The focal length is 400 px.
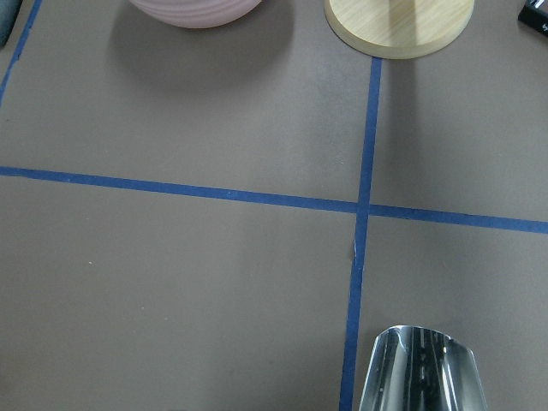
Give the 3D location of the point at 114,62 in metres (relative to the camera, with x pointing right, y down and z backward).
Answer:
(-0.175, -0.155, -0.431)

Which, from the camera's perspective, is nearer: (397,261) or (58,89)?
(397,261)

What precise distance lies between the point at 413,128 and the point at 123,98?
29.5 centimetres

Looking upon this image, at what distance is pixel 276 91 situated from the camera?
0.398 m

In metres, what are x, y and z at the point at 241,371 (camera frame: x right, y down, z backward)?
(-0.028, 0.138, -0.326)

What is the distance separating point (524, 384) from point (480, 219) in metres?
0.131

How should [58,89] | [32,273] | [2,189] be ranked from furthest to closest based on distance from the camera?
[58,89]
[2,189]
[32,273]

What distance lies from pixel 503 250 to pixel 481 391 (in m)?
0.114

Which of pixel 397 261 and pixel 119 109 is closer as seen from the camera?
pixel 397 261

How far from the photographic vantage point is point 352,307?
1.085ft

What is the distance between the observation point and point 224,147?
38.7cm

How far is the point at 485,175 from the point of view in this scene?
35.0cm

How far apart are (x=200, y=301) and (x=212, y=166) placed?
0.127 meters

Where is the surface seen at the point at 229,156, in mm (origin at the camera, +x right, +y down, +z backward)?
(-45, -46, -383)

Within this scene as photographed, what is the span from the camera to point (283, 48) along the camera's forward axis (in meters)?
0.412

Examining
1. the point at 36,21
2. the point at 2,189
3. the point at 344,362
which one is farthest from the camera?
the point at 36,21

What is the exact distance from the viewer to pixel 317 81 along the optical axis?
1.301 feet

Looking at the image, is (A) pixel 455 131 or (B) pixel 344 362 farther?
(A) pixel 455 131

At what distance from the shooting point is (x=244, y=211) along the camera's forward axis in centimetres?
36.6

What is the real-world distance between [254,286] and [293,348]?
2.37 inches

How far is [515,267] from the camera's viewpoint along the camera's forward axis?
0.326 m

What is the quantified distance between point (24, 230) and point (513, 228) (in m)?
0.448

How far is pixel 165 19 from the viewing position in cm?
37.9
